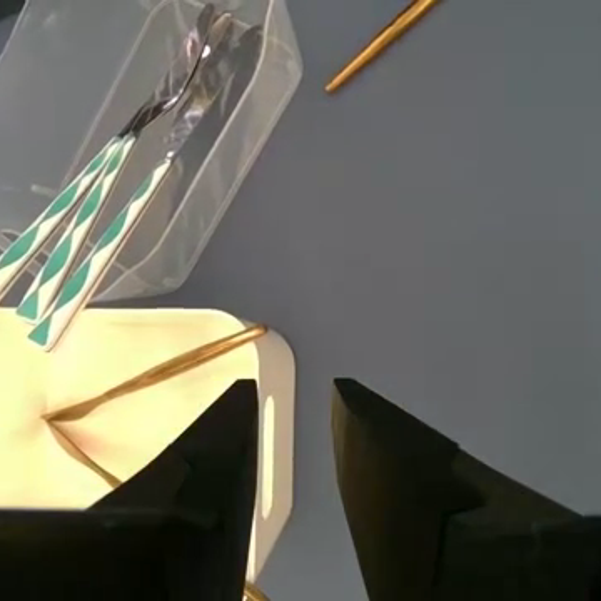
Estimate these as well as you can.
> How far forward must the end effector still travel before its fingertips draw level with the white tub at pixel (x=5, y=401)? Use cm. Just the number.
20.4
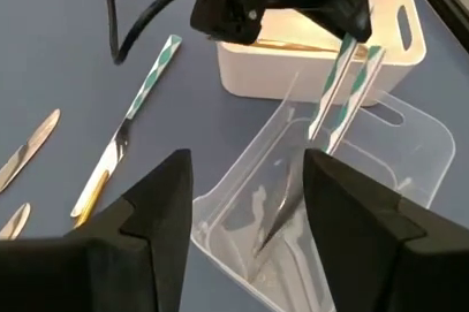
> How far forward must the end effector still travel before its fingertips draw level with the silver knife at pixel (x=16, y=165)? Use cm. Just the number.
22.9
